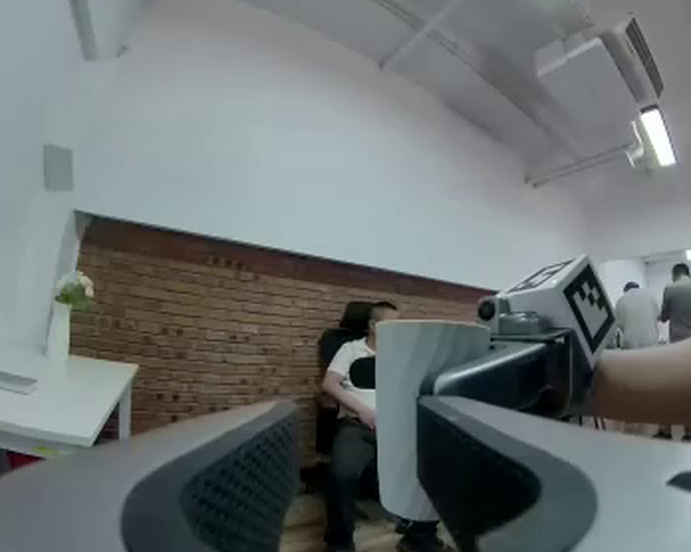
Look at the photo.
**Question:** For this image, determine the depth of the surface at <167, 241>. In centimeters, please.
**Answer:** Depth: 145.7 cm.

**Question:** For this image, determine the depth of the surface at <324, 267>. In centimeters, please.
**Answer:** Depth: 189.1 cm.

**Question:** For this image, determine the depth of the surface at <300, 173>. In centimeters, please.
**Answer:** Depth: 169.8 cm.

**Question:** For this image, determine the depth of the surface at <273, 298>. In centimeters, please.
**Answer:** Depth: 171.7 cm.

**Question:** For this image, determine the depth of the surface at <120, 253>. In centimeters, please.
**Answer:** Depth: 133.7 cm.

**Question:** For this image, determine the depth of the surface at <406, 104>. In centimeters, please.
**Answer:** Depth: 217.2 cm.

